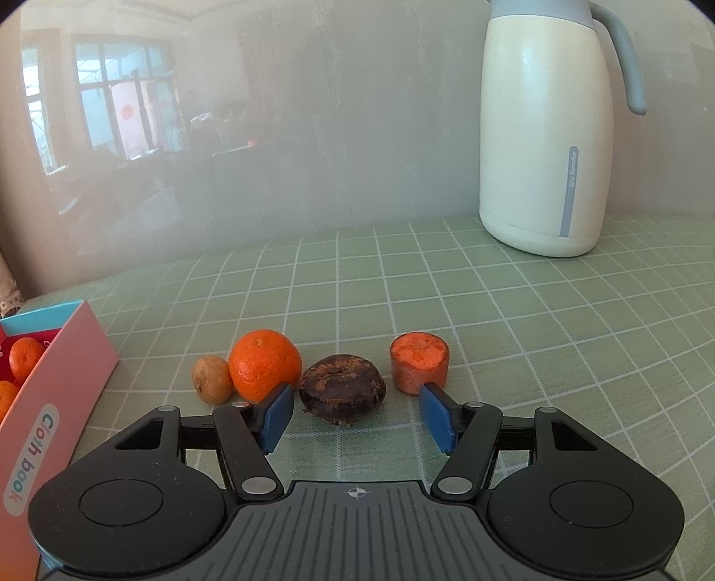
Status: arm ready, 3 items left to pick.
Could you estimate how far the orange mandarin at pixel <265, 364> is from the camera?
Roughly 15.6 centimeters.

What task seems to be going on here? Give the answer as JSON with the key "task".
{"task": "picking up fruit from the table, possibly to put it in the pink box"}

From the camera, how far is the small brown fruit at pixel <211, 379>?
16.2 centimeters from the camera.

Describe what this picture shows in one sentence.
A black two-fingered gripper faces a few round fruit-like items on a greenish table with a grid pattern, with a pink box to the left and a cream jug behind.

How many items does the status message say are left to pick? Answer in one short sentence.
There are 3 items left to pick.

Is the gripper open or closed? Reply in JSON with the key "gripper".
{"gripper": "open"}

